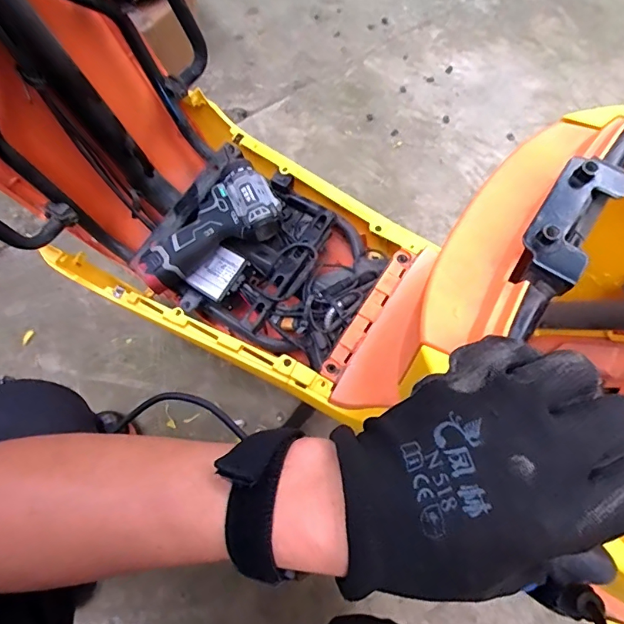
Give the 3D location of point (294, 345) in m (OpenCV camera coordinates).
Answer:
(-0.024, 0.044, 0.600)

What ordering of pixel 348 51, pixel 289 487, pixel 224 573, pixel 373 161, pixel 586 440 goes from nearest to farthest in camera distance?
pixel 586 440, pixel 289 487, pixel 224 573, pixel 373 161, pixel 348 51

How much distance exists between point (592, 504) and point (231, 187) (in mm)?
530

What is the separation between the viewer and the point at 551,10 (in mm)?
1216

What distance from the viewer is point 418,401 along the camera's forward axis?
0.217 metres

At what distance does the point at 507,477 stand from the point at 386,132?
0.971 metres

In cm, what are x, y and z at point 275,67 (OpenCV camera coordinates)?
(-8.7, -58.2, 109.4)

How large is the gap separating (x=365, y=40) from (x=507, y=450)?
1221mm

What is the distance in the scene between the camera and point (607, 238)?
0.466 m

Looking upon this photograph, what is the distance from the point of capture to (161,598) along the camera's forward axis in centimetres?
67.8

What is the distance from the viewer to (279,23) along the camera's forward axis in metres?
1.142

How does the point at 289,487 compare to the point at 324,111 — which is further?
the point at 324,111

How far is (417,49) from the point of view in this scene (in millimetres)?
1145

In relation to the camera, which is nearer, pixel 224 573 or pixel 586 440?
pixel 586 440

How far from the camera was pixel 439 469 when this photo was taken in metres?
0.186

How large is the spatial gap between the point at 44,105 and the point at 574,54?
1201mm

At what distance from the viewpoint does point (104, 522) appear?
21.6 centimetres

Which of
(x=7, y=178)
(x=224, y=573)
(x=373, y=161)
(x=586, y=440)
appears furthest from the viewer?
(x=373, y=161)

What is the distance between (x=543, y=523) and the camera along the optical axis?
0.167 m

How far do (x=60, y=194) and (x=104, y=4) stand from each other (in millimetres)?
231

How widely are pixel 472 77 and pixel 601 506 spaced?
1159 mm

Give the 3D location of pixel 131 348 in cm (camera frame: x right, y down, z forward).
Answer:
(-32.2, 6.4, 81.4)

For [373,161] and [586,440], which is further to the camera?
[373,161]
